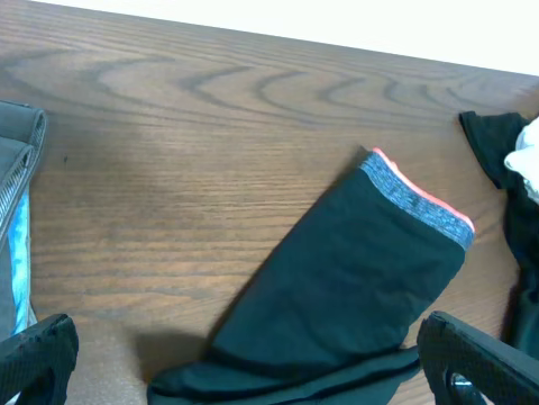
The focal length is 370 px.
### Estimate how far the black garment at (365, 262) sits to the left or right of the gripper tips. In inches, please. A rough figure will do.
5 inches to the right

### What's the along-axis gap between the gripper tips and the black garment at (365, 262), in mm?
292 millimetres

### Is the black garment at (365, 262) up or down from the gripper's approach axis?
down

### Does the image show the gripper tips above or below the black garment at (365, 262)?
below

